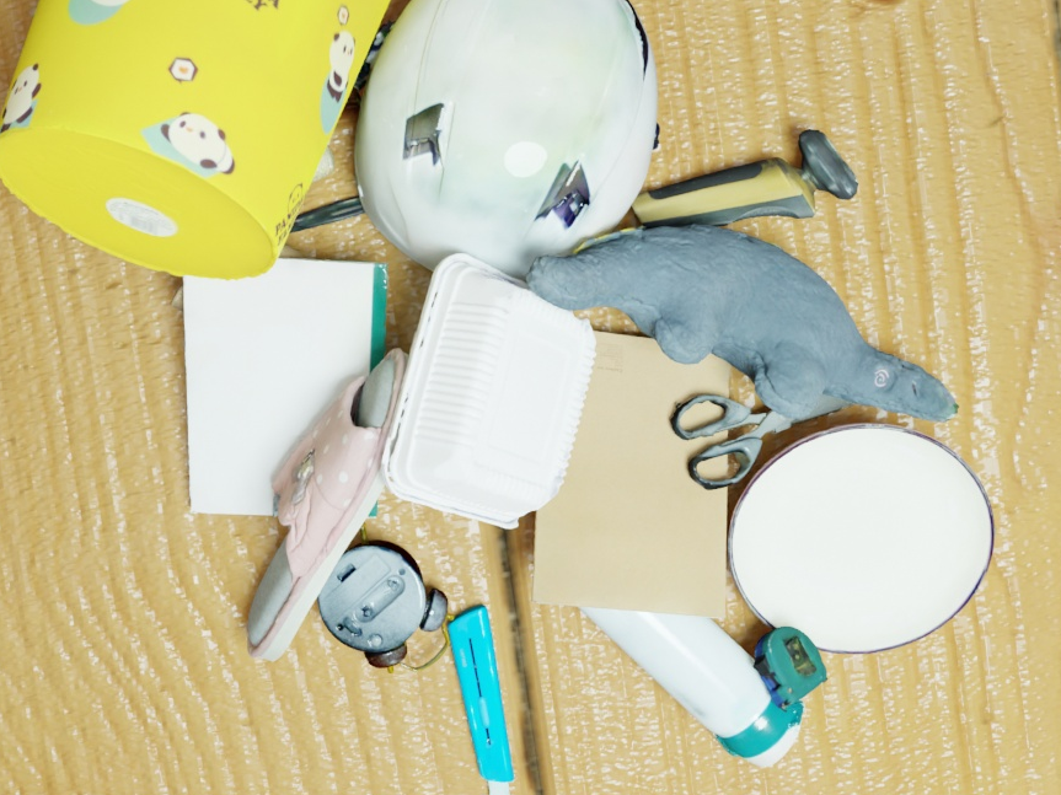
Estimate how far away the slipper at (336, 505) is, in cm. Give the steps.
Edge pixels: (405, 361), (247, 619)
Real size across the view ≈ 22.3 cm
Size in the image = sqrt((405 - 247)^2 + (619 - 361)^2) = 303 px
Focal length ≈ 1130 px
Distance = focal length * real size / size in the image = 1130 * 22.3 / 303 = 83.2 cm
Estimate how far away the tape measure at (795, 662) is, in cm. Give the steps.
Edge pixels: (771, 630), (806, 695)
Real size across the view ≈ 5.5 cm
Size in the image = sqrt((806 - 771)^2 + (695 - 630)^2) = 74 px
Distance = focal length * real size / size in the image = 1130 * 5.5 / 74 = 84.0 cm
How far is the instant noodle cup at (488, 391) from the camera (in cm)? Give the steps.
Edge pixels: (523, 287), (459, 515)
Real size across the view ≈ 16.3 cm
Size in the image = sqrt((523 - 459)^2 + (515 - 287)^2) = 237 px
Distance = focal length * real size / size in the image = 1130 * 16.3 / 237 = 77.7 cm
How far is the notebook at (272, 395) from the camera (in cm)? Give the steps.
Edge pixels: (273, 266), (273, 513)
Real size across the view ≈ 18.9 cm
Size in the image = 513 - 266 = 247 px
Distance = focal length * real size / size in the image = 1130 * 18.9 / 247 = 86.5 cm
